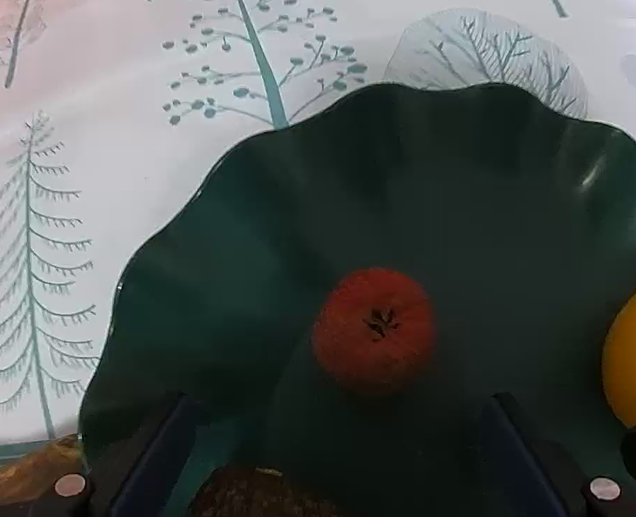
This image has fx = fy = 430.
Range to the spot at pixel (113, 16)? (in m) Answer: 0.187 m.
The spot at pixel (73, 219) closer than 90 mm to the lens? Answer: No.
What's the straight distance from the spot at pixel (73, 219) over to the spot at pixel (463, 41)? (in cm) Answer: 18.3 cm.
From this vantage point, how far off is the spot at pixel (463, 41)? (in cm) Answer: 17.0 cm.
